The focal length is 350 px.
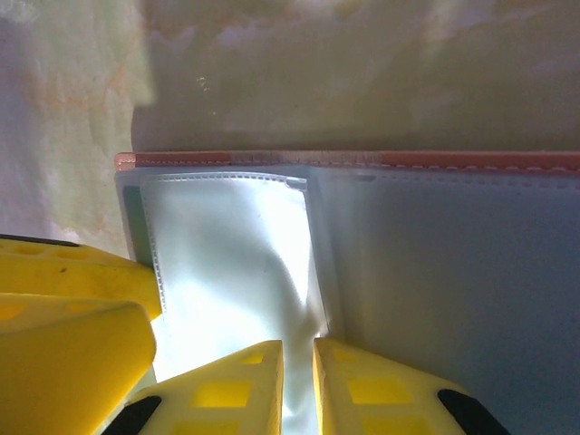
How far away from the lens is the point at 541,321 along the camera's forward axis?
0.06m

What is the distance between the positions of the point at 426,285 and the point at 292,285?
33 millimetres

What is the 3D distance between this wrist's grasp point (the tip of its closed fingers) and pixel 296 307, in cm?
1.4

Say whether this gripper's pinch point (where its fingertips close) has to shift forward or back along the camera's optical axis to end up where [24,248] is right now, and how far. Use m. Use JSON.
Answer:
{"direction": "forward", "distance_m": 0.019}

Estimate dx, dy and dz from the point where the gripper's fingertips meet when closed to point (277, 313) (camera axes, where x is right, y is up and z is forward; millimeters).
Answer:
(-6, 11, 2)

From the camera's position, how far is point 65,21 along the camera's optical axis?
0.440 ft

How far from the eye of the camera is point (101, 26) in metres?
0.12

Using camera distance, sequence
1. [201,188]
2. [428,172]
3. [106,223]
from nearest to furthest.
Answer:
[428,172] → [201,188] → [106,223]

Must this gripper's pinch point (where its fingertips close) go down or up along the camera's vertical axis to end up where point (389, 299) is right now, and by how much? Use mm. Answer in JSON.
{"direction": "up", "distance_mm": 18}

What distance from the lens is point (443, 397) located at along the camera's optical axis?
6.1 cm

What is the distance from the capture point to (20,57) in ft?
0.55

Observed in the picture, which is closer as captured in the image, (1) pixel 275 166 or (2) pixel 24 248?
(1) pixel 275 166

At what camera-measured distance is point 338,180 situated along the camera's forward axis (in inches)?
3.09

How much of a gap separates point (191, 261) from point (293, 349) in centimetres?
3.9

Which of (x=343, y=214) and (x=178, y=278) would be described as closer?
(x=343, y=214)

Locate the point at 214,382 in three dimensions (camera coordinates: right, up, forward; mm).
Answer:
(-16, -33, 71)

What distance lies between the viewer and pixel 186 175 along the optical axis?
98 mm

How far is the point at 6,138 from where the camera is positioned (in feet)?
0.68

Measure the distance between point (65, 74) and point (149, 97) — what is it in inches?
2.31

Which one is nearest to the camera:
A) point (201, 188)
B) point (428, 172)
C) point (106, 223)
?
point (428, 172)

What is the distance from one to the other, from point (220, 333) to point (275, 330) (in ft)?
0.07

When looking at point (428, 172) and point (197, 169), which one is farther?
point (197, 169)

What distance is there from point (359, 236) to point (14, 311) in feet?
0.24

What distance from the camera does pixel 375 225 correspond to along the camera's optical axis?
0.08 metres

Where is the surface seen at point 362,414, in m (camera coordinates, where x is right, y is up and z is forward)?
(0.011, -0.032, 0.058)

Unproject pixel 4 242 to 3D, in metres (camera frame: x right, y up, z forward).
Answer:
(-0.092, -0.008, 0.112)
